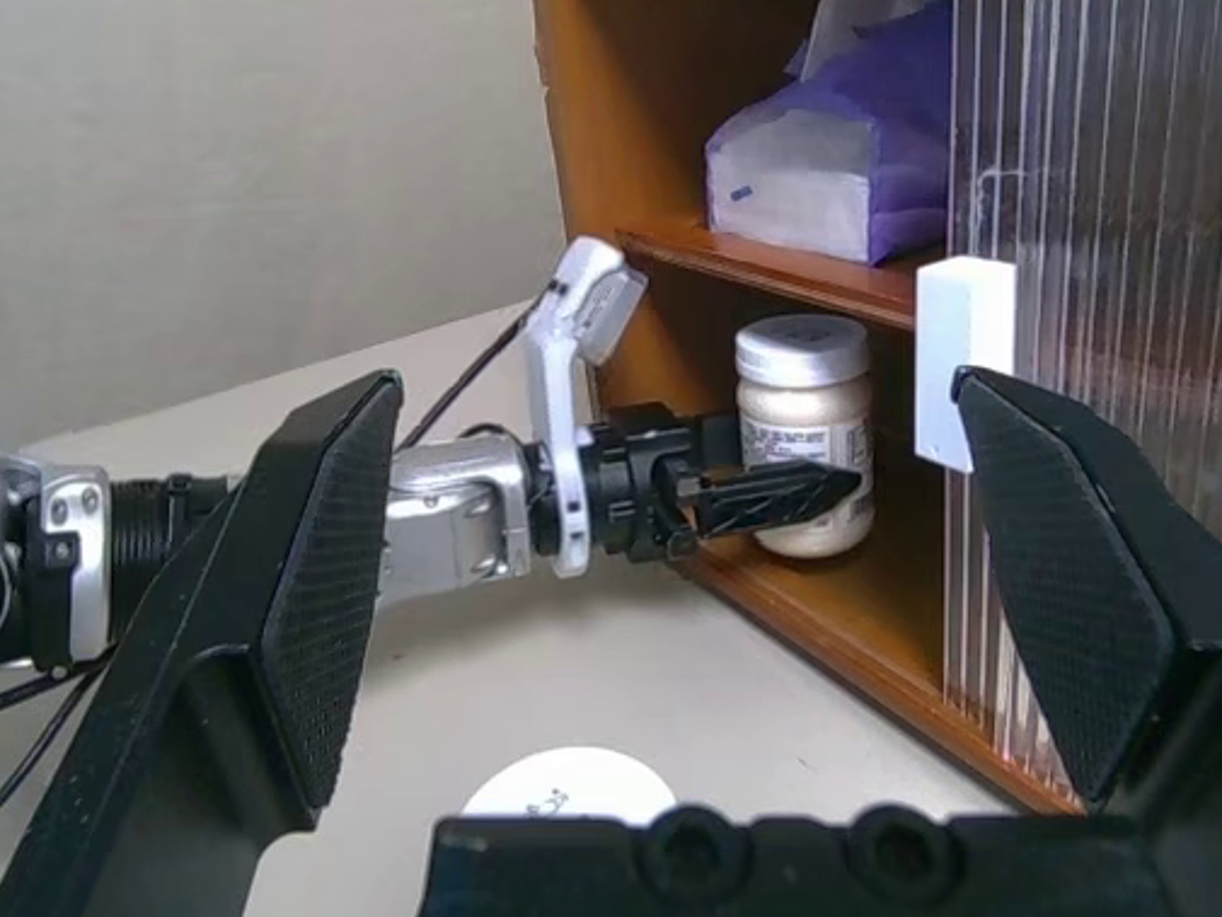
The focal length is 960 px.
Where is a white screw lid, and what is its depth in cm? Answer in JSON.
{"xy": [804, 349], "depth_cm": 35.7}
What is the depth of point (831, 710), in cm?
35.0
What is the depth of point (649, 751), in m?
0.341
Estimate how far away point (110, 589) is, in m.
0.299
